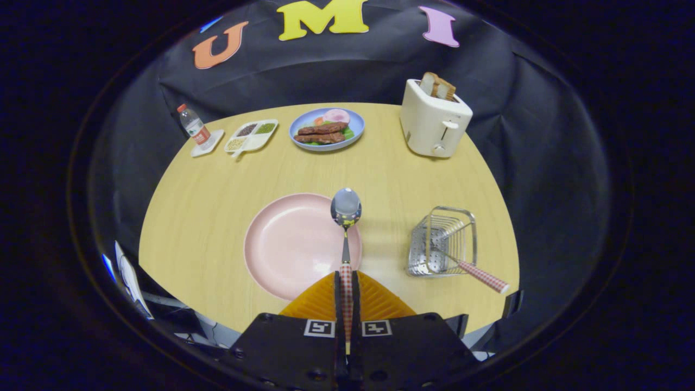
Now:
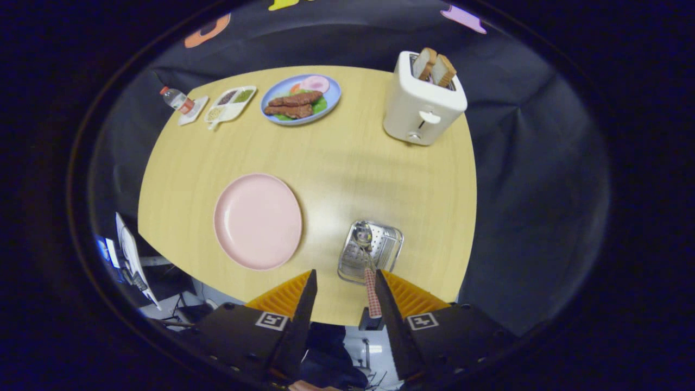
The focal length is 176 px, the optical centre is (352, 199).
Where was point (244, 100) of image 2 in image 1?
[268, 131]
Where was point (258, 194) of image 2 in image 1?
[299, 217]
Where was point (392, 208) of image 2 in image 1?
[440, 215]
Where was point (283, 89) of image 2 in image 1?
[308, 120]
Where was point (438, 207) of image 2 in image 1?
[476, 208]
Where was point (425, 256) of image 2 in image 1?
[481, 255]
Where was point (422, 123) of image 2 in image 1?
[444, 132]
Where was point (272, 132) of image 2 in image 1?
[305, 159]
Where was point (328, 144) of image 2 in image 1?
[365, 165]
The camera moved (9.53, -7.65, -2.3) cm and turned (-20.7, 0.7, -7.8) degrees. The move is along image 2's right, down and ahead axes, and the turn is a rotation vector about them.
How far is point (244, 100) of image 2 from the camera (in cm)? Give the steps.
In image 1: (268, 131)
Lens distortion: too large to triangulate
Depth ≈ 33.9 cm
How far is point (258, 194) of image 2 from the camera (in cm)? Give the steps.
In image 1: (299, 217)
Lens distortion: too large to triangulate
Depth ≈ 32.3 cm
